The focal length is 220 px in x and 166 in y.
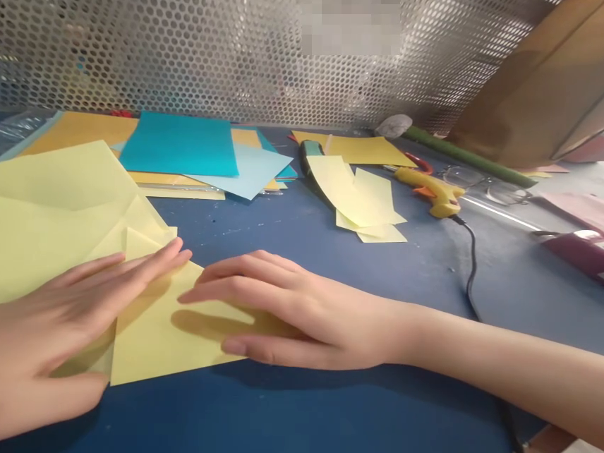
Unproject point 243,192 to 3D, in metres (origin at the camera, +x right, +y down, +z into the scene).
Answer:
(-0.067, -0.053, 0.253)

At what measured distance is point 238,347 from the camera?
116 millimetres

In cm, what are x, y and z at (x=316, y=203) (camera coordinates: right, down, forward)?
(1.6, -3.8, 29.9)

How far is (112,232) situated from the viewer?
158mm

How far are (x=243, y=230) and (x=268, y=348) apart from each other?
0.454 feet

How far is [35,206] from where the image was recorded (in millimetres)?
140

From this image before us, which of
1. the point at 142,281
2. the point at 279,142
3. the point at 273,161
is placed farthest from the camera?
the point at 279,142

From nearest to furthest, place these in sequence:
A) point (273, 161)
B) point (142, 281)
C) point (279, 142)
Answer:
point (142, 281) → point (273, 161) → point (279, 142)

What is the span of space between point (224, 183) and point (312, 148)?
0.196 m

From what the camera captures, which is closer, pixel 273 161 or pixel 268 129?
pixel 273 161

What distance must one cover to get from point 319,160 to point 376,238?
0.159 metres

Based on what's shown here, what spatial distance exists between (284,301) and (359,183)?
0.969 feet

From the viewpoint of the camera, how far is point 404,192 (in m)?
0.401

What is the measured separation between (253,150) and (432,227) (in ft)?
0.928

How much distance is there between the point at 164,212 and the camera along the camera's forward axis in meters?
0.201

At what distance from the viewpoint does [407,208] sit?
36.6 cm

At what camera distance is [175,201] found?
0.217 metres

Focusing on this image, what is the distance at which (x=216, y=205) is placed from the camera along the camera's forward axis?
23.5 centimetres

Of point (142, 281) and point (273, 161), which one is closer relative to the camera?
point (142, 281)

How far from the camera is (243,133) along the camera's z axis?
1.261 ft

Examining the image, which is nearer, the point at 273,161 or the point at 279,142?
the point at 273,161

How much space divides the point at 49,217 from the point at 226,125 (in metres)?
0.337

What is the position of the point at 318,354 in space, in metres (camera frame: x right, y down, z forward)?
(0.009, 0.094, 0.126)
